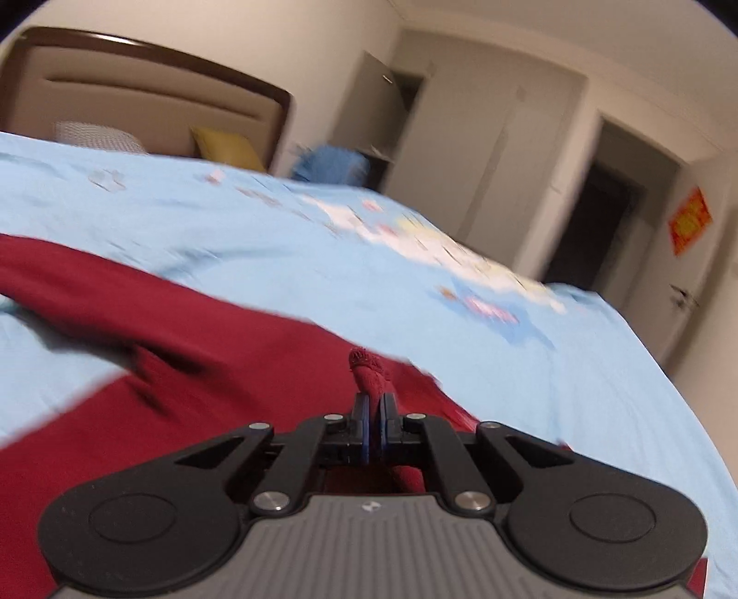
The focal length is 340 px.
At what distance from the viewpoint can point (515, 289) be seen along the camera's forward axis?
0.966 m

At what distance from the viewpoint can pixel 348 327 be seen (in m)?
0.365

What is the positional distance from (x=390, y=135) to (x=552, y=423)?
152.63 inches

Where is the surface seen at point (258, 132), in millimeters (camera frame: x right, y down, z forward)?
(-743, -1236, 1873)

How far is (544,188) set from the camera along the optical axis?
96.00 inches

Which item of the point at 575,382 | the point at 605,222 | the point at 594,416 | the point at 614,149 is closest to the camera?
the point at 594,416

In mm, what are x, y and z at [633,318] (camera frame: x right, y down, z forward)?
(1962, -33, 2033)

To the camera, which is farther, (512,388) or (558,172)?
(558,172)

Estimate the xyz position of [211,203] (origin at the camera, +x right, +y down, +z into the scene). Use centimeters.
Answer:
(-32.8, -24.1, 60.7)

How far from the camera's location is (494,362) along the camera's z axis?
41.4 centimetres

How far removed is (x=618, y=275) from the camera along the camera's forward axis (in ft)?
10.651

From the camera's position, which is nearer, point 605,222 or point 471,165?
point 471,165

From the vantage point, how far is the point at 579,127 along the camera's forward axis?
2.159 metres

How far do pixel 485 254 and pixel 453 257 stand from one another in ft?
6.110

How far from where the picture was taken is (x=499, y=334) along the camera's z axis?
1.695 feet

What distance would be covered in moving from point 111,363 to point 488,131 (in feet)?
10.375

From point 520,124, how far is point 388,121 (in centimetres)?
153.8

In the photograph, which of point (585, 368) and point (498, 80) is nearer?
point (585, 368)

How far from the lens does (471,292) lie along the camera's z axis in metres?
0.708

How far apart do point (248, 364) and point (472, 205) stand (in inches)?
114.71

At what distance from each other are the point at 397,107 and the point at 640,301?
3.159 metres

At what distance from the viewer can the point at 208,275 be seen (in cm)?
34.9

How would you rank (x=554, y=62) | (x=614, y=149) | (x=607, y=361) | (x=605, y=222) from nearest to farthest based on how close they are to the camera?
(x=607, y=361) → (x=554, y=62) → (x=614, y=149) → (x=605, y=222)
